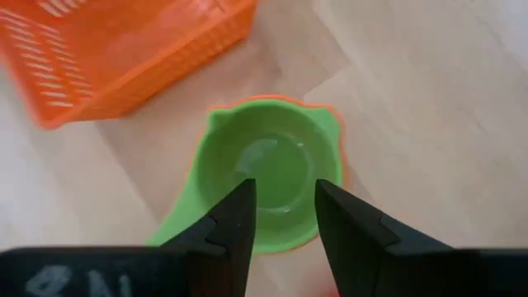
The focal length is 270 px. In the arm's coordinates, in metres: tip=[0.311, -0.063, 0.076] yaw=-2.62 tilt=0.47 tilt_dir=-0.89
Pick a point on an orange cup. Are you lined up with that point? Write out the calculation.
Orange cup: pixel (337, 124)
Spot straight below the gripper: (288, 186)
Error right in the picture: about 0.025 m
Error up in the picture: about 0.034 m
Picture right, in the arm's axes = (cos(yaw), sin(yaw)) = (cos(-2.62), sin(-2.62)) = (-0.867, -0.498)
Picture up, in the arm's axes = (-sin(yaw), cos(yaw)) = (0.498, -0.867)
Move = error right * picture right + error up * picture up = 0.025 * (-0.867, -0.498) + 0.034 * (0.498, -0.867) = (-0.005, -0.042) m
Target = tip + move = (0.311, -0.063) + (-0.005, -0.042) = (0.306, -0.105) m
Length of the move = sqrt((-0.005)^2 + (-0.042)^2) = 0.042 m
Lined up (within 0.02 m)? 0.042 >= 0.02, so no
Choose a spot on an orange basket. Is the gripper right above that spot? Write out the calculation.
Orange basket: pixel (124, 49)
Spot straight below the gripper: (288, 186)
Error right in the picture: about -0.127 m
Error up in the picture: about 0.105 m
Picture right, in the arm's axes = (cos(yaw), sin(yaw)) = (cos(-2.62), sin(-2.62)) = (-0.867, -0.498)
Picture up, in the arm's axes = (-sin(yaw), cos(yaw)) = (0.498, -0.867)
Move = error right * picture right + error up * picture up = -0.127 * (-0.867, -0.498) + 0.105 * (0.498, -0.867) = (0.162, -0.028) m
Target = tip + move = (0.311, -0.063) + (0.162, -0.028) = (0.473, -0.091) m
Length of the move = sqrt(0.162^2 + (-0.028)^2) = 0.164 m
Lined up (within 0.02 m)? 0.164 >= 0.02, so no
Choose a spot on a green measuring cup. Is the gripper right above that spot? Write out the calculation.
Green measuring cup: pixel (272, 177)
Spot straight below the gripper: (288, 186)
Error right in the picture: about -0.010 m
Error up in the picture: about 0.006 m
Picture right, in the arm's axes = (cos(yaw), sin(yaw)) = (cos(-2.62), sin(-2.62)) = (-0.867, -0.498)
Picture up, in the arm's axes = (-sin(yaw), cos(yaw)) = (0.498, -0.867)
Move = error right * picture right + error up * picture up = -0.010 * (-0.867, -0.498) + 0.006 * (0.498, -0.867) = (0.012, 0.000) m
Target = tip + move = (0.311, -0.063) + (0.012, 0.000) = (0.323, -0.063) m
Length of the move = sqrt(0.012^2 + 0.000^2) = 0.012 m
Lined up (within 0.02 m)? 0.012 < 0.02, so yes
